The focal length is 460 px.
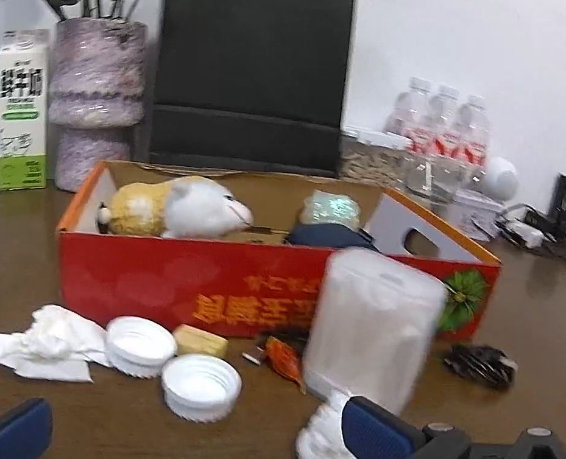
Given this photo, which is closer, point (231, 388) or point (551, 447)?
point (551, 447)

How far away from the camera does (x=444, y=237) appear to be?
419 mm

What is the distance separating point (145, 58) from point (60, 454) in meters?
0.545

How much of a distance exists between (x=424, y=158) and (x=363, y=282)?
509mm

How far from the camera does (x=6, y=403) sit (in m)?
0.196

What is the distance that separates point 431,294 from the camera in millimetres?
229

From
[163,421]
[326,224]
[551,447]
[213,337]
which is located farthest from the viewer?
[326,224]

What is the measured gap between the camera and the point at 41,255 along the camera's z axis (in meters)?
0.380

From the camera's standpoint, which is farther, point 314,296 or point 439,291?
point 314,296

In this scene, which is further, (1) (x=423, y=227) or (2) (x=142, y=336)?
(1) (x=423, y=227)

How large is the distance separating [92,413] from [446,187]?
63.6cm

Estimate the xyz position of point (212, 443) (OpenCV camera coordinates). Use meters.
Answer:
(-0.032, 0.106, 0.206)

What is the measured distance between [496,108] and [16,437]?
2.898 ft

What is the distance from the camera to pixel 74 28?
49.8 cm

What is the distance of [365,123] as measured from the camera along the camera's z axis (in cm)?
74.6

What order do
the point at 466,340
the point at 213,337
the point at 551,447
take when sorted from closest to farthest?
the point at 551,447, the point at 213,337, the point at 466,340

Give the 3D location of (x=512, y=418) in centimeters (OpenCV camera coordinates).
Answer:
(16.2, 12.0, 26.3)

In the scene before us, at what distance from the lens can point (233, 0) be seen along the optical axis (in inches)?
21.53

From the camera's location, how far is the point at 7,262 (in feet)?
1.158

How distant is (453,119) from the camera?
74.9 centimetres

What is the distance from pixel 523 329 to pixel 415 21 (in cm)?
53.5

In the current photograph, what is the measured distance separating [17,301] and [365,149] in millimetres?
497

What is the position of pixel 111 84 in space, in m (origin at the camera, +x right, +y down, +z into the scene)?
(-0.210, -0.191, 0.532)
